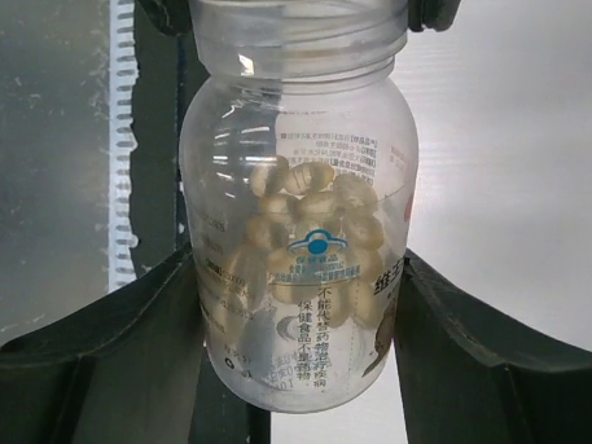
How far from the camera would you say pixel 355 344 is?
0.111 m

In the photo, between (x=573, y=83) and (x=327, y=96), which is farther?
(x=573, y=83)

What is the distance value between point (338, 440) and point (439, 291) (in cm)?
27.0

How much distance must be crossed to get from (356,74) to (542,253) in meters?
0.239

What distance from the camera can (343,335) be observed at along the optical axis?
107mm

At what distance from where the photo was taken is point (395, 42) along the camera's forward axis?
84 millimetres

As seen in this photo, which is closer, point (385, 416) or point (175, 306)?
point (175, 306)

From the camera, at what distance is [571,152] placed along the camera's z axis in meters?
0.268

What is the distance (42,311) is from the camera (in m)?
0.445

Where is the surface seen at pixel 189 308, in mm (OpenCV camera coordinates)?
(-25, 21, 124)

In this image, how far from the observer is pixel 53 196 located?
0.429 metres

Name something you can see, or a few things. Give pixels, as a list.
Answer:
- clear bottle (294, 145)

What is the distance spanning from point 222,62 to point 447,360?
0.061 meters

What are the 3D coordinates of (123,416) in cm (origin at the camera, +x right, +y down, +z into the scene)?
(-2.8, 3.1, 8.4)

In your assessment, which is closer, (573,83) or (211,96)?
(211,96)

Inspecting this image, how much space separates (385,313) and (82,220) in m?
0.361

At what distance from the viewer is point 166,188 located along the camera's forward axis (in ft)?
1.247

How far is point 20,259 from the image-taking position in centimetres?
45.2
